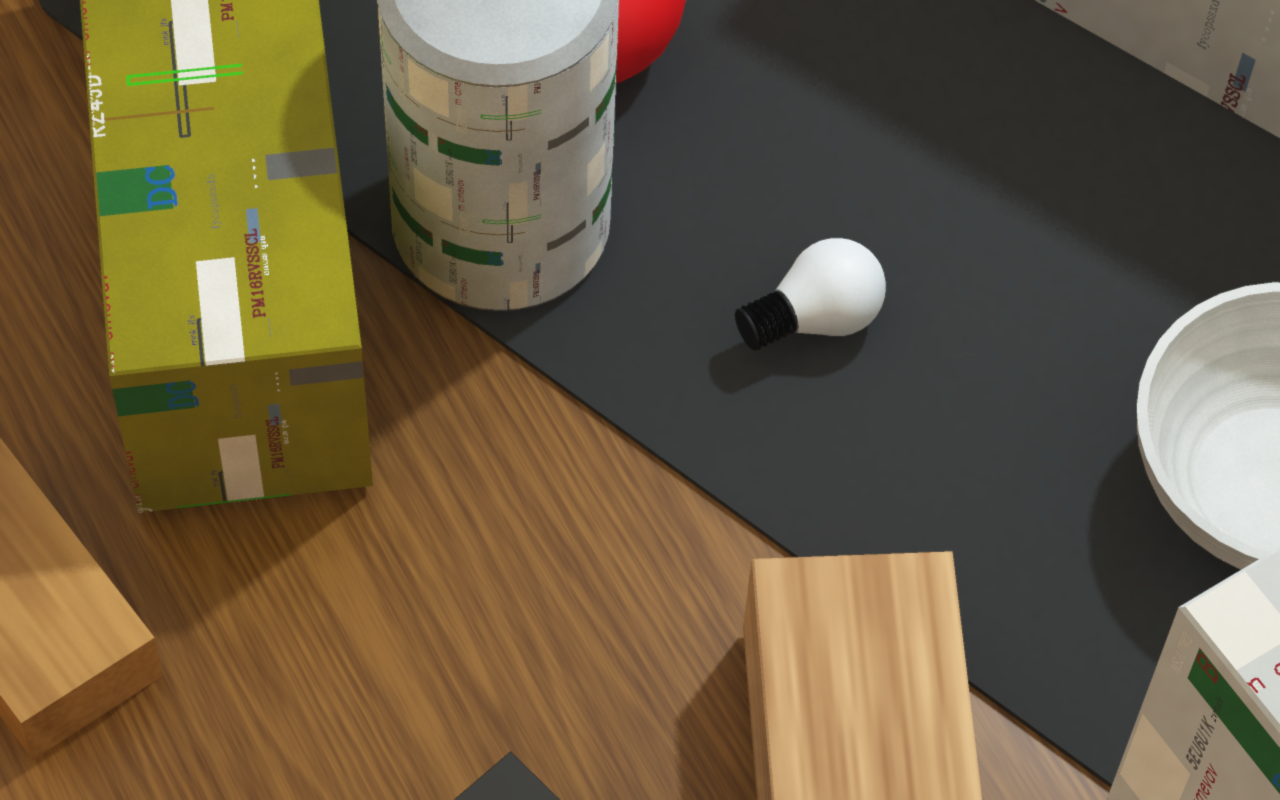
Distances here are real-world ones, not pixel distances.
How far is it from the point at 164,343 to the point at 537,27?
0.131 meters

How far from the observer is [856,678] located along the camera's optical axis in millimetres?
884

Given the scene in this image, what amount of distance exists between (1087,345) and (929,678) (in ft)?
0.491

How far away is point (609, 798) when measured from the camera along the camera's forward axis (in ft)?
2.996

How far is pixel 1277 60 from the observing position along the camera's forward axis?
1002mm

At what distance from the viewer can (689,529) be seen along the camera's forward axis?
37.66 inches

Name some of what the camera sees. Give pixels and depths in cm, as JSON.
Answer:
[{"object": "can", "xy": [499, 143], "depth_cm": 91.0}]

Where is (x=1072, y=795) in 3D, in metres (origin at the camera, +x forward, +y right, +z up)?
(0.918, 0.120, -0.110)

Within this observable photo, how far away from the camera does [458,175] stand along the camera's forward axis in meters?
0.926

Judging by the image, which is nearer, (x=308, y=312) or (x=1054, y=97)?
(x=308, y=312)

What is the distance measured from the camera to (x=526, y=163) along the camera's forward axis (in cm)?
92.0

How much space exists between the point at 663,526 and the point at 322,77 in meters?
0.161

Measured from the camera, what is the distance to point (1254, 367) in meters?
0.972

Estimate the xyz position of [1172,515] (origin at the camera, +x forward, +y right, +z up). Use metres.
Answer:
(0.929, 0.149, -0.032)

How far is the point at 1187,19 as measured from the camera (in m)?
1.014

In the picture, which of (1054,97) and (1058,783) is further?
(1054,97)

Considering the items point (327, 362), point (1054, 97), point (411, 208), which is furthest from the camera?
point (1054, 97)

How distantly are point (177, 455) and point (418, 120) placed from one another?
116mm
